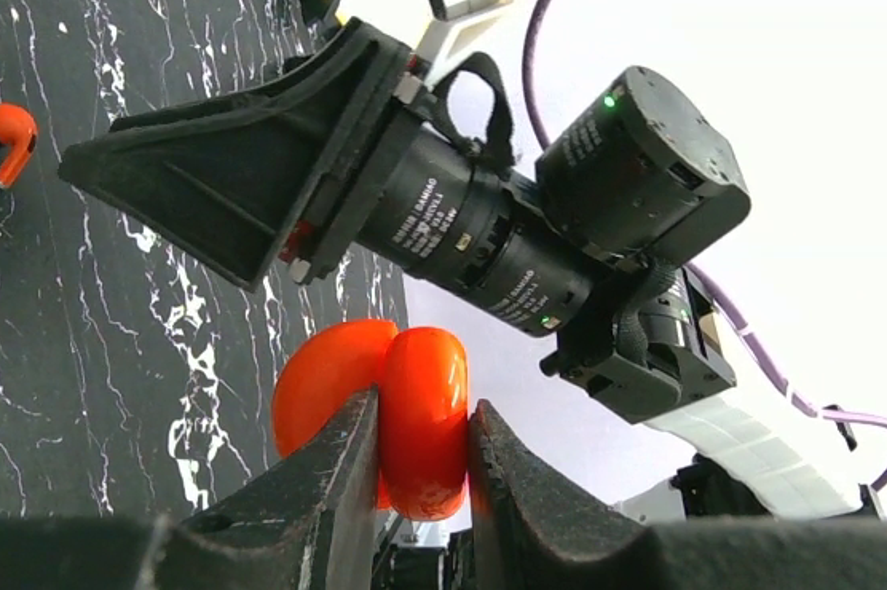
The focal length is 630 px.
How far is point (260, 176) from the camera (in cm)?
22.0
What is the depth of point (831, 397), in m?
0.792
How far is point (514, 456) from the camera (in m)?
0.101
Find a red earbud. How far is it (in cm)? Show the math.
Pixel: (11, 123)
Opposite edges: (9, 104), (17, 177)
Size in the image = sqrt((17 - 9)**2 + (177 - 104)**2) = 73 px
Real size ~ 2.8 cm
Depth = focal length * real size / size in the image = 630 * 2.8 / 73 = 24.2 cm
